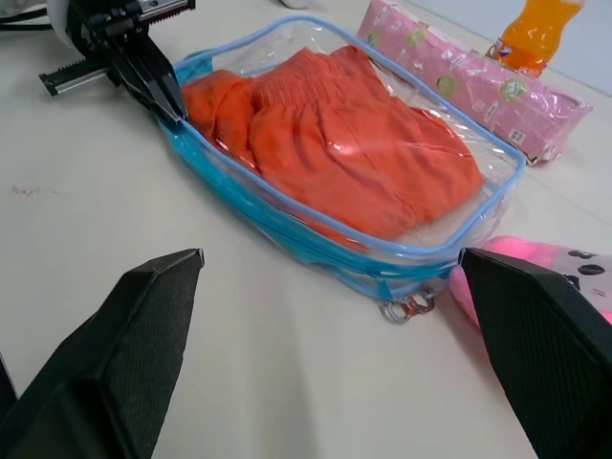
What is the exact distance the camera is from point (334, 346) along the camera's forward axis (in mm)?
193

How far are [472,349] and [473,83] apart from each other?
0.300m

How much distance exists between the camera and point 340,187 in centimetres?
24.6

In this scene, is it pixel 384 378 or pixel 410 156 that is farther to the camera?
pixel 410 156

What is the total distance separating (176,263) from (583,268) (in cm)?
20.8

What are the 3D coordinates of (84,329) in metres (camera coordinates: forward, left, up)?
(0.062, 0.036, -0.017)

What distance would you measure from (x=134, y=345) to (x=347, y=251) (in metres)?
0.163

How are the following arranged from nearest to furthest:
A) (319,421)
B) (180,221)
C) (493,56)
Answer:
(319,421)
(180,221)
(493,56)

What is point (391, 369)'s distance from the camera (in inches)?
7.49

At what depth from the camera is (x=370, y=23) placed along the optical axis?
1.536ft

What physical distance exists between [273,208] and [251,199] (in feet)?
0.050

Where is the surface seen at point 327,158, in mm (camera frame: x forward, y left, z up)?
(254, -17, 47)

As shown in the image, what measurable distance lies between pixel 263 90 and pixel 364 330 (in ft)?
0.612

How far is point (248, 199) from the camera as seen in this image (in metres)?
0.227

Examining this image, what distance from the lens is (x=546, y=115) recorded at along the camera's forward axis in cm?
36.7

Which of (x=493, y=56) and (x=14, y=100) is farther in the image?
(x=493, y=56)

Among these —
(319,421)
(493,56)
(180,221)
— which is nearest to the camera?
(319,421)

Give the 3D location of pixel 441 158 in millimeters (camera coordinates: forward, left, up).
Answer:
(285, -105, 53)

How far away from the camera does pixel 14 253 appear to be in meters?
0.196

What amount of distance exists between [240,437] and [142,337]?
111 mm

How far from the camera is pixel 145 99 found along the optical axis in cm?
25.4

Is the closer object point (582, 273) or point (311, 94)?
point (582, 273)

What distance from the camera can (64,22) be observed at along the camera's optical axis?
25.7cm
